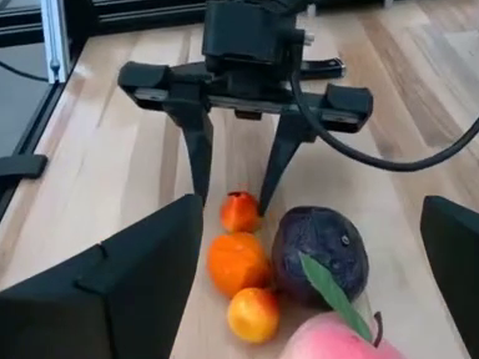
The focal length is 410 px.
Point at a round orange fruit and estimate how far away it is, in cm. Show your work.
Location: (240, 216)
Edge pixels: (221, 212), (257, 212)
Apparent span = 257 - 221 = 36 px
Real span ≈ 2.6 cm
Distance from the camera = focal length * real span / apparent span = 410 * 2.6 / 36 = 29.6 cm
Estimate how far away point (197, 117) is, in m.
0.280
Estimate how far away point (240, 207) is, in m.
0.290
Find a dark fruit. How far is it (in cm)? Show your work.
Location: (317, 233)
Edge pixels: (272, 257), (367, 257)
Apparent span = 367 - 272 = 95 px
Real span ≈ 5.7 cm
Distance from the camera = focal length * real span / apparent span = 410 * 5.7 / 95 = 24.6 cm
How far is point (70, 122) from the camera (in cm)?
41.2
